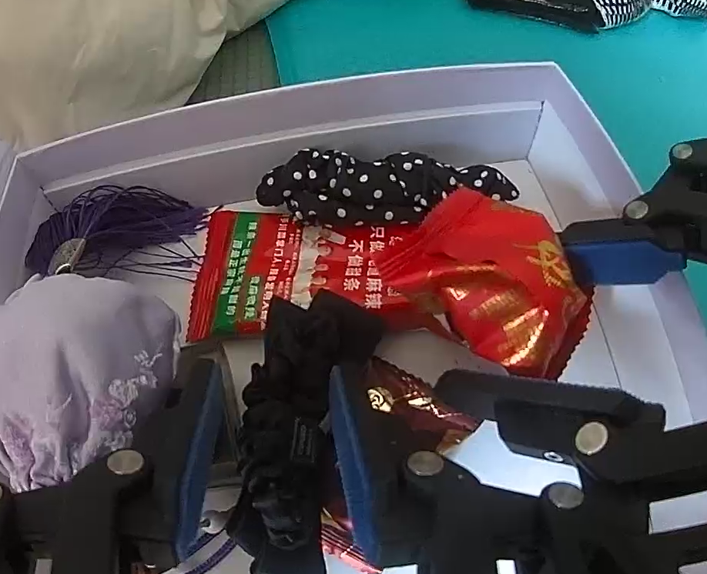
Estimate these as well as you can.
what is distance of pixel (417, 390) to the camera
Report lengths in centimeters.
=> Depth: 17.0 centimeters.
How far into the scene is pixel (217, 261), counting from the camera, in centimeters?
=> I'd estimate 20.7 centimeters.
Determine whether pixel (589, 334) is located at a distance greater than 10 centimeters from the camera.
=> yes
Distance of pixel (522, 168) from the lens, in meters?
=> It's about 0.237 meters away.
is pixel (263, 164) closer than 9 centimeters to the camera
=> no
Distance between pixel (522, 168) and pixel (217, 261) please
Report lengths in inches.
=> Approximately 6.5 inches.
